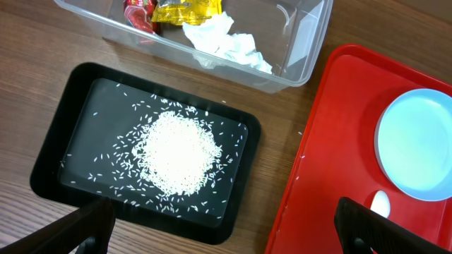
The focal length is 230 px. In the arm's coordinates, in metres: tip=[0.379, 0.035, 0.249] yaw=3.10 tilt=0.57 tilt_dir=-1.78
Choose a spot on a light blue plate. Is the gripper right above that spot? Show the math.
Light blue plate: at (417, 144)
Going straight down, the gripper lands at: (207, 167)
Gap right in the image: about 0.360 m
Gap up in the image: about 0.038 m
Image right, in the arm's axes = (cos(yaw), sin(yaw)) = (cos(3.10), sin(3.10)) = (-0.999, 0.042)
Image up, in the arm's axes = (-sin(yaw), cos(yaw)) = (-0.042, -0.999)
Move = gap right * image right + gap up * image up = 0.360 * (-0.999, 0.042) + 0.038 * (-0.042, -0.999) = (-0.361, -0.023) m
Target = tip + move = (0.379, 0.035) + (-0.361, -0.023) = (0.018, 0.012) m
Length of the move = sqrt((-0.361)^2 + (-0.023)^2) = 0.362 m
Lined up (within 0.02 m)? 0.362 >= 0.02, so no
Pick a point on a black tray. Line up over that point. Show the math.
Black tray: at (49, 169)
Going straight down, the gripper lands at: (207, 167)
Gap right in the image: about -0.212 m
Gap up in the image: about -0.003 m
Image right, in the arm's axes = (cos(yaw), sin(yaw)) = (cos(3.10), sin(3.10)) = (-0.999, 0.042)
Image up, in the arm's axes = (-sin(yaw), cos(yaw)) = (-0.042, -0.999)
Move = gap right * image right + gap up * image up = -0.212 * (-0.999, 0.042) + (-0.003) * (-0.042, -0.999) = (0.212, -0.006) m
Target = tip + move = (0.379, 0.035) + (0.212, -0.006) = (0.591, 0.029) m
Length of the move = sqrt(0.212^2 + (-0.006)^2) = 0.212 m
Already lined up (within 0.02 m)? 0.212 >= 0.02, so no
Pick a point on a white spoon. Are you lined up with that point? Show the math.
White spoon: at (380, 204)
Going straight down, the gripper lands at: (207, 167)
Gap right in the image: about 0.281 m
Gap up in the image: about -0.060 m
Image right, in the arm's axes = (cos(yaw), sin(yaw)) = (cos(3.10), sin(3.10)) = (-0.999, 0.042)
Image up, in the arm's axes = (-sin(yaw), cos(yaw)) = (-0.042, -0.999)
Move = gap right * image right + gap up * image up = 0.281 * (-0.999, 0.042) + (-0.060) * (-0.042, -0.999) = (-0.278, 0.072) m
Target = tip + move = (0.379, 0.035) + (-0.278, 0.072) = (0.101, 0.107) m
Length of the move = sqrt((-0.278)^2 + 0.072^2) = 0.287 m
Lined up (within 0.02 m)? 0.287 >= 0.02, so no
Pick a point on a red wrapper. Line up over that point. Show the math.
Red wrapper: at (138, 10)
Going straight down, the gripper lands at: (207, 167)
Gap right in the image: about -0.101 m
Gap up in the image: about 0.215 m
Image right, in the arm's axes = (cos(yaw), sin(yaw)) = (cos(3.10), sin(3.10)) = (-0.999, 0.042)
Image up, in the arm's axes = (-sin(yaw), cos(yaw)) = (-0.042, -0.999)
Move = gap right * image right + gap up * image up = -0.101 * (-0.999, 0.042) + 0.215 * (-0.042, -0.999) = (0.092, -0.219) m
Target = tip + move = (0.379, 0.035) + (0.092, -0.219) = (0.471, -0.184) m
Length of the move = sqrt(0.092^2 + (-0.219)^2) = 0.238 m
Already lined up (within 0.02 m)? 0.238 >= 0.02, so no
